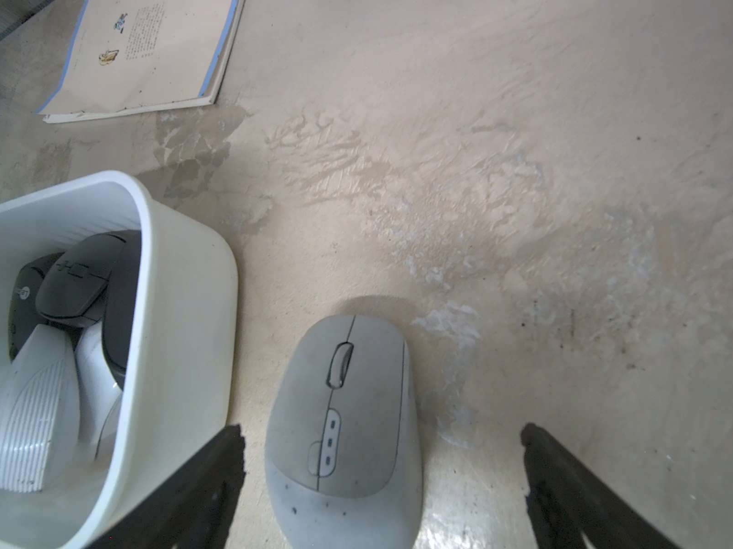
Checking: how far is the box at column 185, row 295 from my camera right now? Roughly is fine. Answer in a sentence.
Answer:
The depth is 155 mm.
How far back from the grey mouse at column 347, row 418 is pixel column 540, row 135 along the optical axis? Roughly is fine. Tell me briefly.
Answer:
Something like 21 mm.
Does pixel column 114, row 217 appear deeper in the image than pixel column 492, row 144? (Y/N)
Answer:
Y.
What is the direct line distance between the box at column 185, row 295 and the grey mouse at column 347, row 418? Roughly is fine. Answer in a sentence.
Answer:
It comes to 96 mm.
